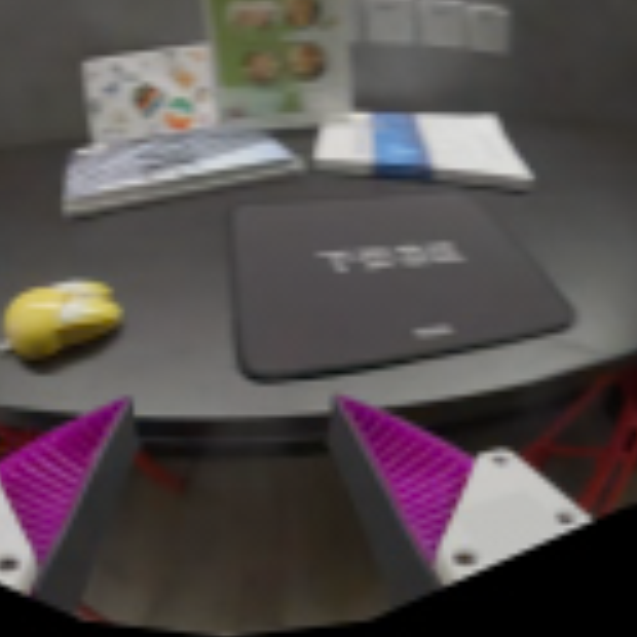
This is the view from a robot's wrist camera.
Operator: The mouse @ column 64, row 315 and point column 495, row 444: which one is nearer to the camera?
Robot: Closer: the mouse @ column 64, row 315
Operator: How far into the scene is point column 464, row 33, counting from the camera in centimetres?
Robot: Approximately 67.3 centimeters.
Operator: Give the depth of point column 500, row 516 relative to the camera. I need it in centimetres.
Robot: The depth is 8.5 centimeters.
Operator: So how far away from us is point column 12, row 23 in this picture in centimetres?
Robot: I'd say 51.5 centimeters.
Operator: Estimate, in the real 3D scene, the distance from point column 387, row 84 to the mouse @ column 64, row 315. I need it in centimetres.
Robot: 67.5 centimeters
